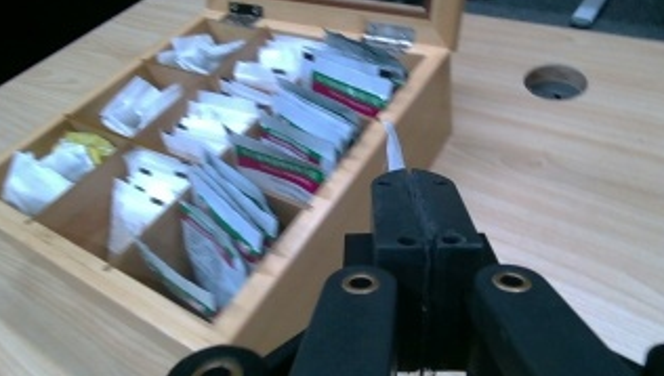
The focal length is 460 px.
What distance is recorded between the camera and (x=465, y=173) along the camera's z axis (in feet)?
1.039

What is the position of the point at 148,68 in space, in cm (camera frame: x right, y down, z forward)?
(-14.1, -9.3, 36.2)

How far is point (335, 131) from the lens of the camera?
0.783 feet

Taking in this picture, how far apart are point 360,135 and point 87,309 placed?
0.209 m

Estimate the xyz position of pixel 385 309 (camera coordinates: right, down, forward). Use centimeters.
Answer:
(0.8, 1.7, 6.5)

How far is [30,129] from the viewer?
0.469 metres

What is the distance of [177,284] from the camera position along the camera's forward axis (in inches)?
8.06

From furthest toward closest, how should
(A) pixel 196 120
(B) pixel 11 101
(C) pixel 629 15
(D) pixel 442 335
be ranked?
(C) pixel 629 15 > (B) pixel 11 101 > (A) pixel 196 120 > (D) pixel 442 335

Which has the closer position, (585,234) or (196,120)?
(585,234)

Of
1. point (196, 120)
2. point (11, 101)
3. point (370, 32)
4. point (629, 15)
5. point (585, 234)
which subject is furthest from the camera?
point (629, 15)

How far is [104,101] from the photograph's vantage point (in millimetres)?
343

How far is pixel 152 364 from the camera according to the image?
10.66 inches

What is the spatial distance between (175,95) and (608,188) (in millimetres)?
309

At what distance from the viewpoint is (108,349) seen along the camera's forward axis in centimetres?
28.4

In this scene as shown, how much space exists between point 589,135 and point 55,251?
0.341 metres

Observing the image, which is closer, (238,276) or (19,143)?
(238,276)

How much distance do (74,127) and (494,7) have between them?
5.618ft

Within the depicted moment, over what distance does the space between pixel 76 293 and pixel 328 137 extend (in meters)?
0.206

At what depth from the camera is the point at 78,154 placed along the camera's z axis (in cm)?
30.2

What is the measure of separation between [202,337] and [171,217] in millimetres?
78

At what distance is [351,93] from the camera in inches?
10.68

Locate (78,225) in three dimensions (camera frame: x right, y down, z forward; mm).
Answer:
(-147, 22, 281)

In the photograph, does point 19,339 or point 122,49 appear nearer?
point 19,339
